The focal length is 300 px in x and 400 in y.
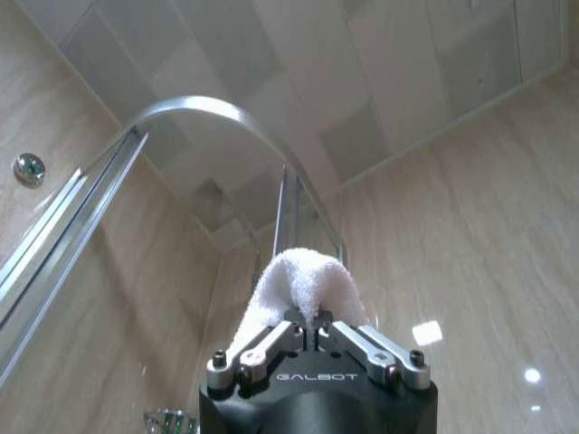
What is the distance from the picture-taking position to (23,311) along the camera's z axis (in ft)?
2.182

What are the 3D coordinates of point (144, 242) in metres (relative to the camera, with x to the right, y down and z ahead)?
(-0.766, 0.080, 1.516)

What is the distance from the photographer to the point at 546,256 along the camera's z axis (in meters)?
0.965

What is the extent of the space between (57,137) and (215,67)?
0.729 meters

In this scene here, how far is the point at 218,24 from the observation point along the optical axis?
128.9 cm

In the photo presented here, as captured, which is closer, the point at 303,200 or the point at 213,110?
the point at 213,110

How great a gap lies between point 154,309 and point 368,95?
1317mm

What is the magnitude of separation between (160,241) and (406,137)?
1380 mm

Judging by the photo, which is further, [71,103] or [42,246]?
[71,103]

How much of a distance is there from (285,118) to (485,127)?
0.953 m

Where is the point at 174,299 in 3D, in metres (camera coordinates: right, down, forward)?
(-0.635, 0.313, 1.574)

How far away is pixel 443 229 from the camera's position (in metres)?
1.219

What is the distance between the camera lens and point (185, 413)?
1.278m

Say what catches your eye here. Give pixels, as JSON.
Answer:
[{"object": "towel", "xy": [303, 275]}]

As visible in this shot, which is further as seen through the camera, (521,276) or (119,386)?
(119,386)

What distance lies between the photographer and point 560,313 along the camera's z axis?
86.8 centimetres

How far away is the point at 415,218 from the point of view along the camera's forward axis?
1.327 m

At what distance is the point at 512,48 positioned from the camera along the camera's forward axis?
1.294 m
